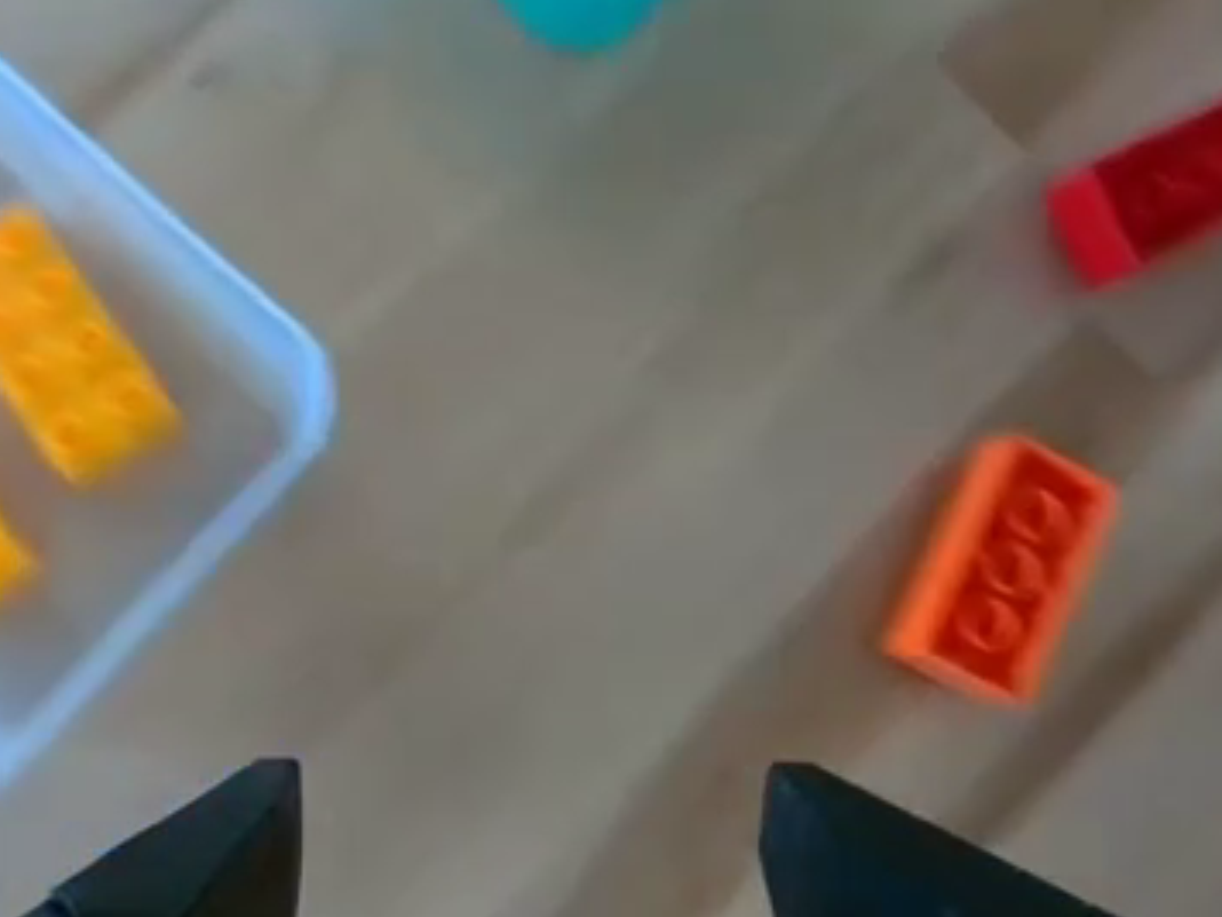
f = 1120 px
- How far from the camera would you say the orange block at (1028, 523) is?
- Approximately 29.5 cm
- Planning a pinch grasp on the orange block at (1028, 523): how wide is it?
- Approximately 3.9 cm
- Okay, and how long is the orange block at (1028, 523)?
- Approximately 6.9 cm
